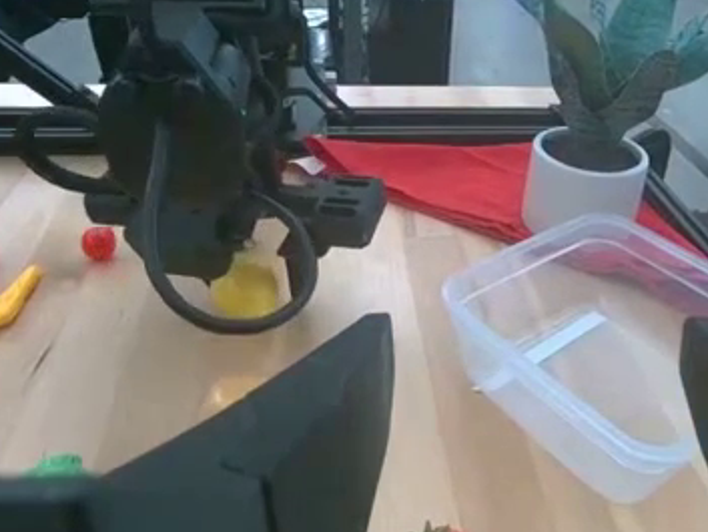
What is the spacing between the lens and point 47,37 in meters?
2.13

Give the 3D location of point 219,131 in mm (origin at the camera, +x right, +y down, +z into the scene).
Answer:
(-56, -58, 288)

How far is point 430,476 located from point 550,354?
128 mm

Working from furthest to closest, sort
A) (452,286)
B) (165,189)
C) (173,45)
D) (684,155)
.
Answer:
1. (684,155)
2. (452,286)
3. (165,189)
4. (173,45)

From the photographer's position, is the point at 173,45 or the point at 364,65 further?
the point at 364,65

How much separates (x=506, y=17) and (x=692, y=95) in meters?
1.31

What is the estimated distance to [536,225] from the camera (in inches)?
21.19

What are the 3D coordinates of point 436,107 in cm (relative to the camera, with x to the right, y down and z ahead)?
(9.6, -18.4, 74.2)

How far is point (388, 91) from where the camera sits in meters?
0.81

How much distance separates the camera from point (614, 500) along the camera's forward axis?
1.101ft

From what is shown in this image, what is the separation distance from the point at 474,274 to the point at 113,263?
28.6cm

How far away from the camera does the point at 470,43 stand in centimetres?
347.8

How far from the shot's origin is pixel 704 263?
40.0 cm

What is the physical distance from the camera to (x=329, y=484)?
3.21 inches

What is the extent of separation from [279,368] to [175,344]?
0.07m

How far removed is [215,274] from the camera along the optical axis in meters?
0.35

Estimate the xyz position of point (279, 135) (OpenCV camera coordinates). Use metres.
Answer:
(-0.042, -0.076, 0.388)

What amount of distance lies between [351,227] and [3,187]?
15.20 inches

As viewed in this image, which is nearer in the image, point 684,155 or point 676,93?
point 684,155

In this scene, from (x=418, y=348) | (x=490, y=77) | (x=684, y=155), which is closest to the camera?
(x=418, y=348)

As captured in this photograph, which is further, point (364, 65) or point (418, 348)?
point (364, 65)

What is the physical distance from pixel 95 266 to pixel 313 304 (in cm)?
17.2

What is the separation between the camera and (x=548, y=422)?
0.34 meters
